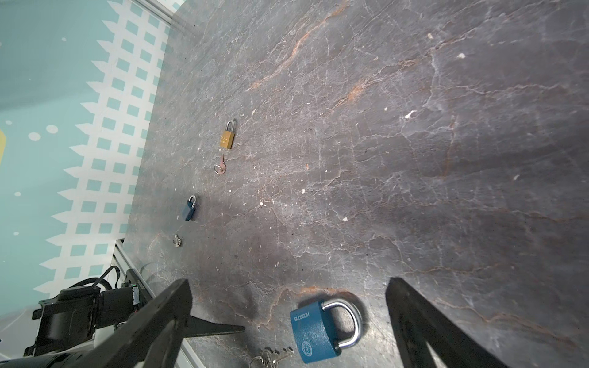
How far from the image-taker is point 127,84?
666 mm

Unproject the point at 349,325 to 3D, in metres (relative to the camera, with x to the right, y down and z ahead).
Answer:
(0.048, 0.113, 0.166)

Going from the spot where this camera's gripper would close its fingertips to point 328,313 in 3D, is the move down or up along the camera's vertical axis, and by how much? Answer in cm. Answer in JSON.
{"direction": "down", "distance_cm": 5.8}

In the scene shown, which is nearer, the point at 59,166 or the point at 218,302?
the point at 218,302

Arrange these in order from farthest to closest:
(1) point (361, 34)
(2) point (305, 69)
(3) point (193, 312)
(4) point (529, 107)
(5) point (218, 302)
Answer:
1. (3) point (193, 312)
2. (5) point (218, 302)
3. (2) point (305, 69)
4. (1) point (361, 34)
5. (4) point (529, 107)

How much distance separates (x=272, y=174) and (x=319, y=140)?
72 millimetres

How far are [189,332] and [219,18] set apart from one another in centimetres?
50.6

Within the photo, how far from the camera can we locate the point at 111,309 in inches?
15.19

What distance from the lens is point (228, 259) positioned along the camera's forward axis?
278 millimetres

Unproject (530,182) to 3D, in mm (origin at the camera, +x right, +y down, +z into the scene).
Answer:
(136, 4, 116)

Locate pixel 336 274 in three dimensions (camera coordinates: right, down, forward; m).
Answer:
(0.041, 0.080, 0.180)

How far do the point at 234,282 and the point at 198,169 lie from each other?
20.6 centimetres

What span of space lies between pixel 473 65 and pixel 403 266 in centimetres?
14.0

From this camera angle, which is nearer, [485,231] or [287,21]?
[485,231]

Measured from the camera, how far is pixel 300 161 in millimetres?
226

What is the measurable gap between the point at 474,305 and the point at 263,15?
39.5 cm

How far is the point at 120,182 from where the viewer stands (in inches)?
26.29

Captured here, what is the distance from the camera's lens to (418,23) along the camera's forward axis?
0.17 meters

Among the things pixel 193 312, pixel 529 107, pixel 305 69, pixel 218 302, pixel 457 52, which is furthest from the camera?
pixel 193 312

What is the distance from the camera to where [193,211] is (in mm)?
359

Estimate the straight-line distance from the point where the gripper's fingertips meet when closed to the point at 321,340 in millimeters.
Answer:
104

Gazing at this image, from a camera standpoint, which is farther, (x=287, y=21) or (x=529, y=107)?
(x=287, y=21)

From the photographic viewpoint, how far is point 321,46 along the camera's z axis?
234 millimetres

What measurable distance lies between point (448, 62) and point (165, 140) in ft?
1.87

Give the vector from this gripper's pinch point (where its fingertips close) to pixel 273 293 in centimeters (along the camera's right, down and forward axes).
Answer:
(-1.6, 6.7, 12.6)

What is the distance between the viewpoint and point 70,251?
59.5 cm

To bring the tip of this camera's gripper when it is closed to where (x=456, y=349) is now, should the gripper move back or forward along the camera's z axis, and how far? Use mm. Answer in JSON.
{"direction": "back", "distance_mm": 36}
